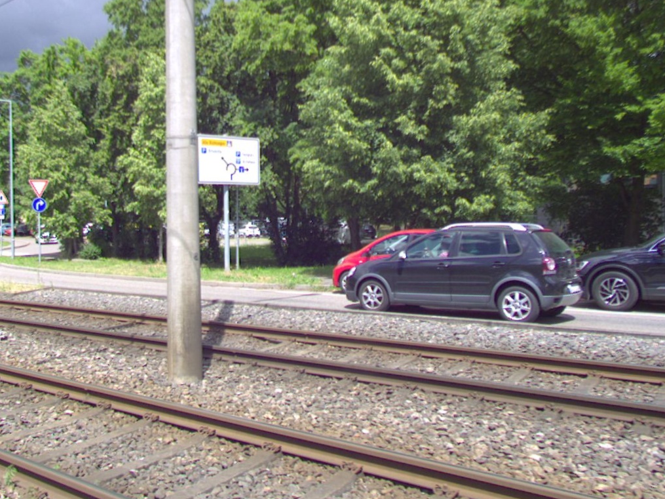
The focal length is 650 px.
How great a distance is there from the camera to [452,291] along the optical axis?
10770mm

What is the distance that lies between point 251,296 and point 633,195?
596 inches

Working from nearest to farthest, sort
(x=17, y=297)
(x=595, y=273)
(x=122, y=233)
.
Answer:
(x=595, y=273)
(x=17, y=297)
(x=122, y=233)

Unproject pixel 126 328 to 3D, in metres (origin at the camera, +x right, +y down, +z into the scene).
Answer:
(-3.36, 1.26, 10.38)

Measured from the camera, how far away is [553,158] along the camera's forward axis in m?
21.5

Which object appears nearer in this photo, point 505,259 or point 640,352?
point 640,352

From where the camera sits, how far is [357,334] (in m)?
9.30

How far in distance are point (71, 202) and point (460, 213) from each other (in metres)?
19.8

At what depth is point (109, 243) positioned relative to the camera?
48.4m

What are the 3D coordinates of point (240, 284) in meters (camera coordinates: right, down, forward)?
(-2.43, 0.89, 16.95)

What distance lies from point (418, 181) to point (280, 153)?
16087mm

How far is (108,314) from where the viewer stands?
11.3 metres

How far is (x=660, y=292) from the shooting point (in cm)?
1186

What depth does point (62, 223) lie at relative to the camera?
96.1ft

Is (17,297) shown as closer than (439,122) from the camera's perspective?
Yes

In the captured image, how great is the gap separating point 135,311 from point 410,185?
7.74 meters

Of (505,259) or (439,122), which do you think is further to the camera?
(439,122)

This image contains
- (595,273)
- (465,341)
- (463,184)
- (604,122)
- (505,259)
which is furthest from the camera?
(604,122)

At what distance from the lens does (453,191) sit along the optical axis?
16.5m

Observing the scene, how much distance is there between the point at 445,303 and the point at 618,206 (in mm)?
18768

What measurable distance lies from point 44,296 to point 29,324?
14.9 feet

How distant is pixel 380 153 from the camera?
16529mm

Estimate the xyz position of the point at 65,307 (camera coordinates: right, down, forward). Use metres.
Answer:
(-5.42, 1.15, 12.73)
